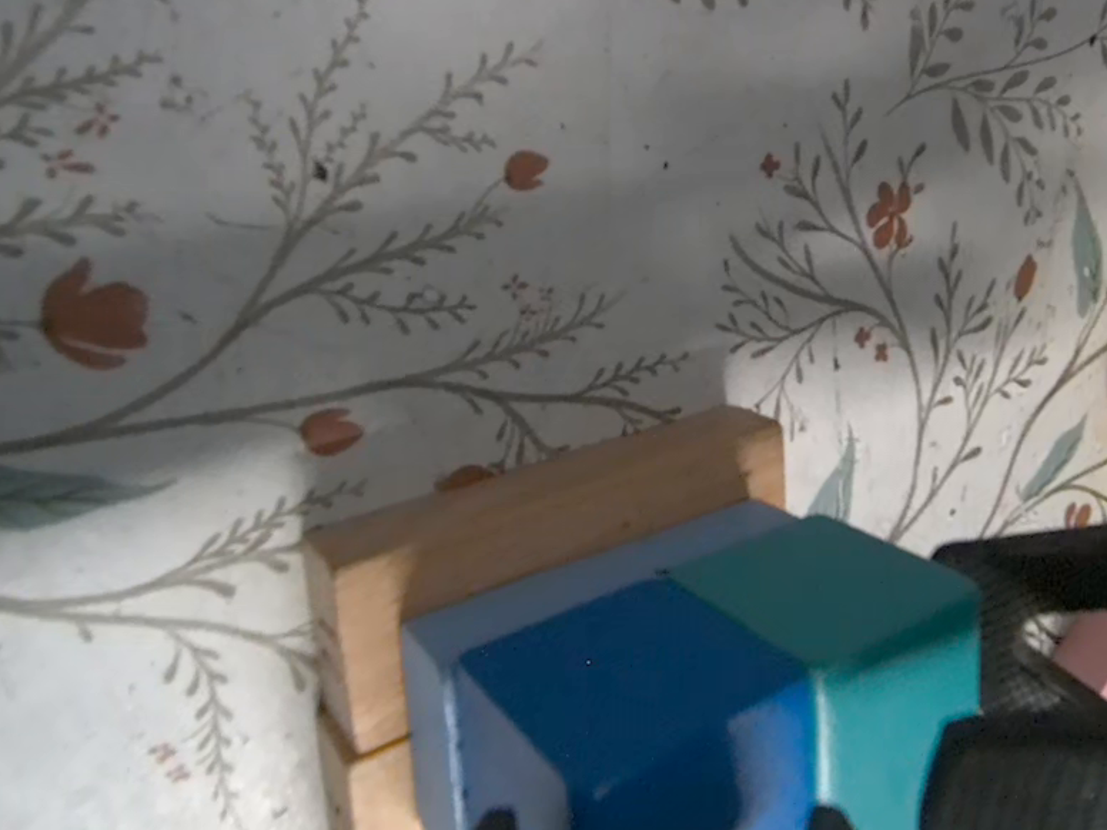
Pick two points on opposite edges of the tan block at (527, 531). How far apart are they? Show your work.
Actual size ≈ 7.4 cm
Endpoints: (320, 658), (730, 408)
Apparent size = √((730 - 320)² + (658 - 408)²) = 480 px
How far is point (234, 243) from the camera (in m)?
0.121
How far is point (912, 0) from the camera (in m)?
0.184
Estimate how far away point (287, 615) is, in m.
0.131
